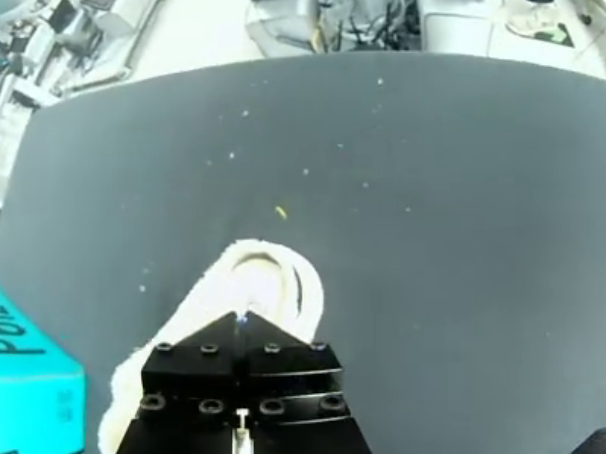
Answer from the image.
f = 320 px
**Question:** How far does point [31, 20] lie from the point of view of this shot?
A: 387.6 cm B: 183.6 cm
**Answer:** B

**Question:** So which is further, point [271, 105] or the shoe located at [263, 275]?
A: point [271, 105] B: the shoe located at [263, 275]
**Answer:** A

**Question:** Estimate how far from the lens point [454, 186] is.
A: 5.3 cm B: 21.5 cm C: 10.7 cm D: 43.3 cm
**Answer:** B

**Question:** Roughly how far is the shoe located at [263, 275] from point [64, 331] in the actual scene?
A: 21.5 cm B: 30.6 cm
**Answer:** B

